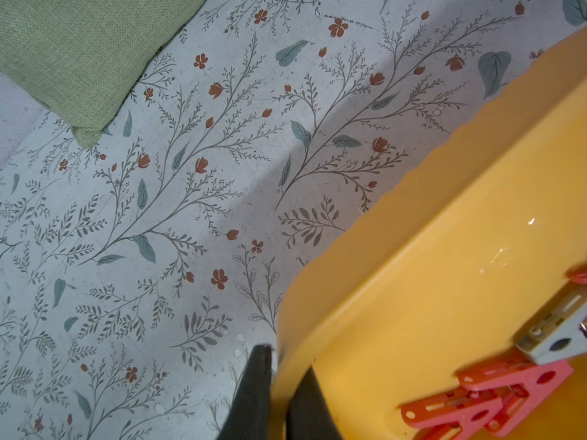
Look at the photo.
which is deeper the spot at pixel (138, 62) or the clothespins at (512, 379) The spot at pixel (138, 62) is more distant.
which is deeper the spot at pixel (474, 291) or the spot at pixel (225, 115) The spot at pixel (225, 115) is more distant.
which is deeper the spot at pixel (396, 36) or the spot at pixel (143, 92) The spot at pixel (143, 92) is more distant.
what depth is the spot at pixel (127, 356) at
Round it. The spot at pixel (127, 356) sits about 9 inches away.
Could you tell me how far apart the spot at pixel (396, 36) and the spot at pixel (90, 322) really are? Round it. roughly 15 inches
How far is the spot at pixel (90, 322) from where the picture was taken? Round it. I'd estimate 10 inches.
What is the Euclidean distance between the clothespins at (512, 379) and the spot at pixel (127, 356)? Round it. Around 12 inches.
